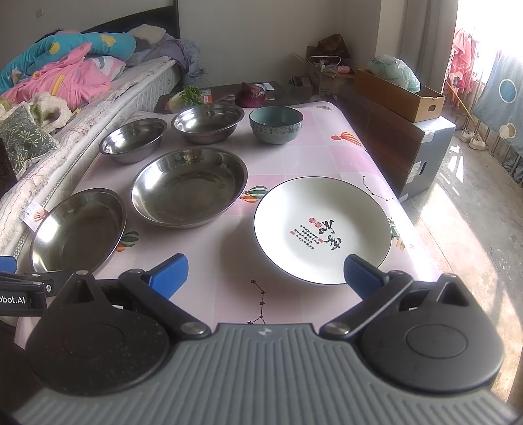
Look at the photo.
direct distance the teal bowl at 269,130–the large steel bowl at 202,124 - 7.7 in
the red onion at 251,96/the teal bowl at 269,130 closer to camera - The teal bowl
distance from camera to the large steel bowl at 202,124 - 22.5 in
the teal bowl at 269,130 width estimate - 4.2 in
